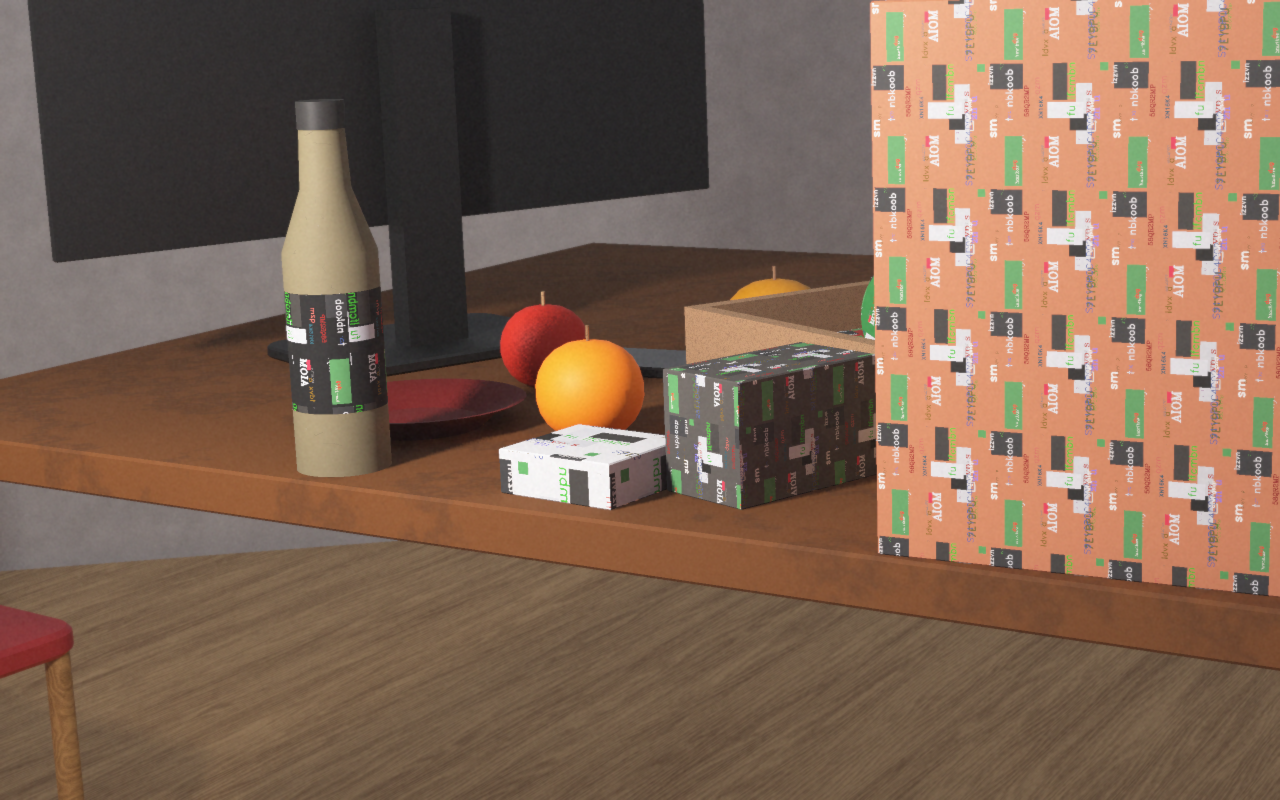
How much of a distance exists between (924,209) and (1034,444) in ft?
0.420

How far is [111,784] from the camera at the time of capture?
298.8 cm

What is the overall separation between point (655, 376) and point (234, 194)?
0.357 metres

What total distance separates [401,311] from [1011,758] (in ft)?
5.280

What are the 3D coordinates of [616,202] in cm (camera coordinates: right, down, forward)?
(-4.8, -40.7, 417.5)

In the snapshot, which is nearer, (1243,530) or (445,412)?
(1243,530)

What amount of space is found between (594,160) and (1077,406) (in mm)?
846

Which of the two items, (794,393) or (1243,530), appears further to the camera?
(794,393)

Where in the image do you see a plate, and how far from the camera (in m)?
(445, 405), 1.440 m

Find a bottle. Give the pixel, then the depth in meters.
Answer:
[333,309], 1.241 meters

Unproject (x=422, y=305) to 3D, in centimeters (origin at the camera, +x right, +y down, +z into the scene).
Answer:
(-17.7, -7.7, 165.3)

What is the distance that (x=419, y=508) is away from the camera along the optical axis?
1.208 meters

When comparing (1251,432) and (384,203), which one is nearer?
(1251,432)

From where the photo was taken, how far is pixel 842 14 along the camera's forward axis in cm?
417.1

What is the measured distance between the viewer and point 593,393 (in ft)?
4.260

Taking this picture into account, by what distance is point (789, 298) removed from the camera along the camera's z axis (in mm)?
1425

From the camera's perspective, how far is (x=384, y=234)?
411.5cm

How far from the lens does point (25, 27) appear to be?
3931mm

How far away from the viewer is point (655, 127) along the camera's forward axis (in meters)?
1.797
